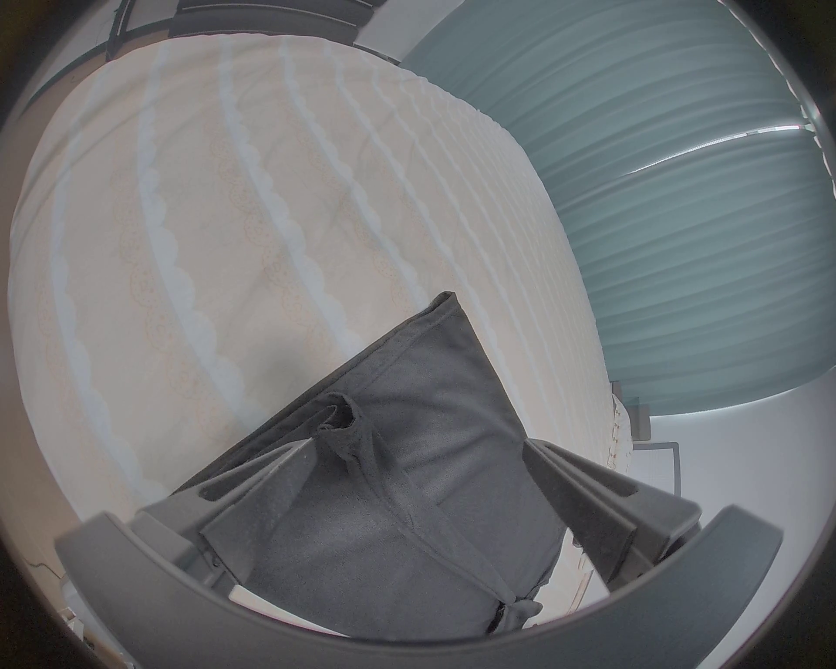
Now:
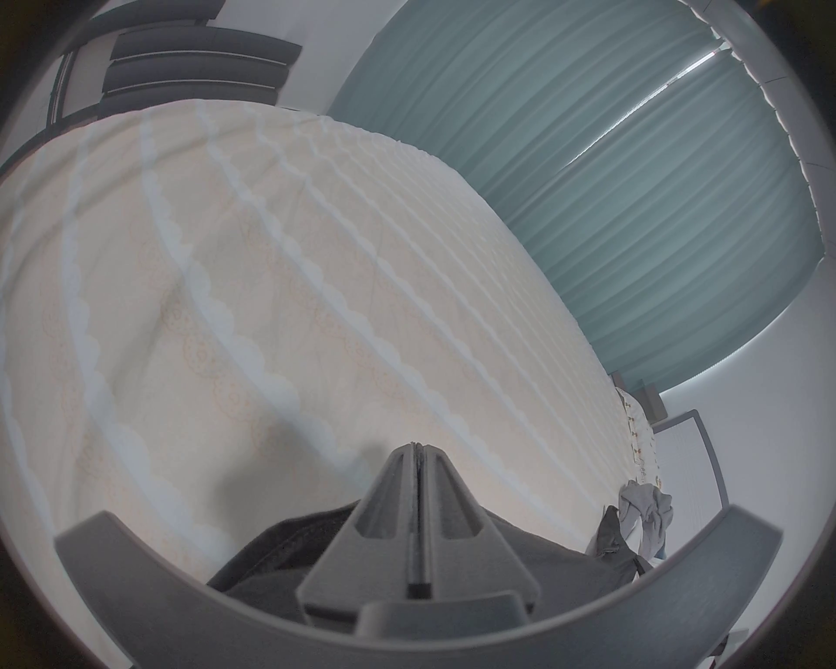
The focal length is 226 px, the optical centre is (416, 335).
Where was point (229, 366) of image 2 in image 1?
[378, 250]
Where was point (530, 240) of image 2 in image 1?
[573, 233]
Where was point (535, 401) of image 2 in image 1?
[542, 356]
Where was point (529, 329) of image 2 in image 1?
[551, 304]
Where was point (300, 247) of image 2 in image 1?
[415, 190]
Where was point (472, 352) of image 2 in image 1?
[508, 299]
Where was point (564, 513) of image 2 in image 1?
hidden
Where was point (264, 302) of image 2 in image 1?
[397, 220]
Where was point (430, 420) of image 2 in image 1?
[477, 327]
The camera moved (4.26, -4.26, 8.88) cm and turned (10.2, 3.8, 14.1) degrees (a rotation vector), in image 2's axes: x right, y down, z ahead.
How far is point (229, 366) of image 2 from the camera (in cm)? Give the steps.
In image 1: (378, 250)
Lens distortion: too large to triangulate
Estimated depth ≈ 9.8 cm
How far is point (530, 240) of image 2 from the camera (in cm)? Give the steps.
In image 1: (573, 233)
Lens distortion: too large to triangulate
Estimated depth ≈ 118.6 cm
